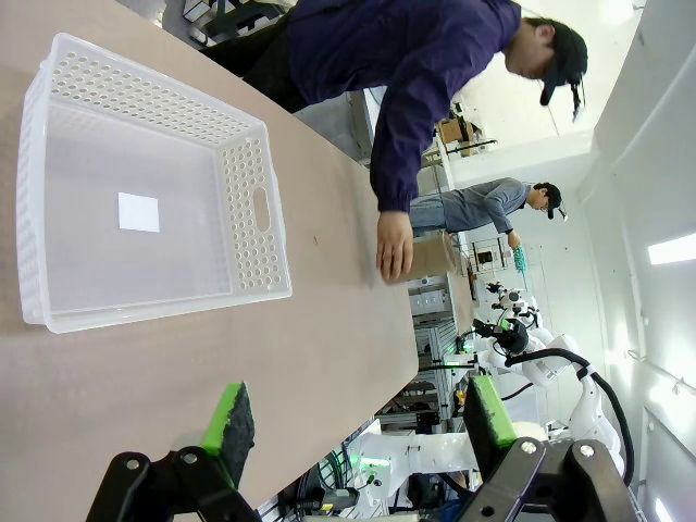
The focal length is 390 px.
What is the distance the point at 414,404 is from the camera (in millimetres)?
2557

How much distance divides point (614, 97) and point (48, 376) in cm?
451.8

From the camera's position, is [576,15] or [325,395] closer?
[325,395]

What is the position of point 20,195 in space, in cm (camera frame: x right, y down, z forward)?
(-25.8, -6.0, 24.0)

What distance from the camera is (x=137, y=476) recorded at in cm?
10.4

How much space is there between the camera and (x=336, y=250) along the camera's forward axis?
39.41 inches

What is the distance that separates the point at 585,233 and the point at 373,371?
4554mm

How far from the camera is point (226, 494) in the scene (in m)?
0.101

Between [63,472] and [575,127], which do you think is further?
[575,127]

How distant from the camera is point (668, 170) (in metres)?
2.410

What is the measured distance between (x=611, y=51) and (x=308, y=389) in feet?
13.781

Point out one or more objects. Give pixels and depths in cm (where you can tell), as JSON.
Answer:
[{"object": "basket", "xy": [140, 206], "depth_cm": 39.2}, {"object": "cup", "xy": [432, 257]}]

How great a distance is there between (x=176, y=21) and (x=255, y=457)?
1576 millimetres

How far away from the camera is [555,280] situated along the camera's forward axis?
14.728 feet

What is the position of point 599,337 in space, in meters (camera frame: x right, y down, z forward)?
(3.305, 0.865, 4.213)

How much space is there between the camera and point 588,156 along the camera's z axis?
149.24 inches

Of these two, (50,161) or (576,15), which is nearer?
(50,161)

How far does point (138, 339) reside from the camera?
357mm
